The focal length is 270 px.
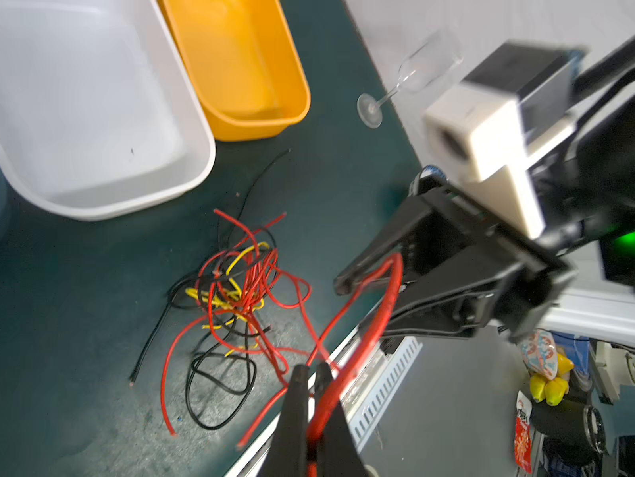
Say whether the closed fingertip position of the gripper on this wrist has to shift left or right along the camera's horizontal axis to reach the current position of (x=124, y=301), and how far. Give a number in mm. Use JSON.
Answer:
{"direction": "left", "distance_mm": 191}

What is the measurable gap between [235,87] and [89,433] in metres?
0.402

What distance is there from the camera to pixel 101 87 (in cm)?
27.9

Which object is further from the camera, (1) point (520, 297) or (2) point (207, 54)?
(2) point (207, 54)

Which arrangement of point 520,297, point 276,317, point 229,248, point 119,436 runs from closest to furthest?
point 520,297 < point 119,436 < point 229,248 < point 276,317

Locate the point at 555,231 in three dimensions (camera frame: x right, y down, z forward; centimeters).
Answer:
(14.2, -0.4, 16.6)

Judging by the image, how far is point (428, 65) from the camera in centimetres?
42.4

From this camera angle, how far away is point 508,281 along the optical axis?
0.467 feet

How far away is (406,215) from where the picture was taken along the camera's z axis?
18.0cm

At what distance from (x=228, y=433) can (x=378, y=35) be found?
2.474ft

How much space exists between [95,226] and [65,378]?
13.1cm

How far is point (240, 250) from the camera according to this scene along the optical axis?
343mm

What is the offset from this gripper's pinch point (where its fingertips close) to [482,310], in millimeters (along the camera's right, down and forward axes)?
(99, -9, 63)

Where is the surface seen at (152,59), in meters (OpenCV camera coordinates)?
(-0.194, -0.197, 0.299)

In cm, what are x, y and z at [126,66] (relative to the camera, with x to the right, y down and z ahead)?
(-22.5, -18.8, 29.6)

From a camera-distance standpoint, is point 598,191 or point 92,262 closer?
point 598,191

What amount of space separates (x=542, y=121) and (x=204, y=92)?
1.201 ft

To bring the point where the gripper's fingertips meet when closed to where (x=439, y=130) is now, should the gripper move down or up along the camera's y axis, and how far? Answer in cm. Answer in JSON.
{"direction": "up", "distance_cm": 9.2}

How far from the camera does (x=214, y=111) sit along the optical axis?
0.286 m

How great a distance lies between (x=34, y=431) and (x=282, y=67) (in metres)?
0.461

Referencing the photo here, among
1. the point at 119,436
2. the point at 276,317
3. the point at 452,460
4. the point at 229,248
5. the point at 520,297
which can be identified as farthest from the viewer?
the point at 452,460

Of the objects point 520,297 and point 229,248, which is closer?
point 520,297

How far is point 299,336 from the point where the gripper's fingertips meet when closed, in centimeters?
28.6

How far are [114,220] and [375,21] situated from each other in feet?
2.153

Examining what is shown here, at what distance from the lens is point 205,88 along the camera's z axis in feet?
1.141

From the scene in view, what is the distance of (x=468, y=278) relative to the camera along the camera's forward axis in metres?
0.142

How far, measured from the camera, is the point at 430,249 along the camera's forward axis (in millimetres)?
195
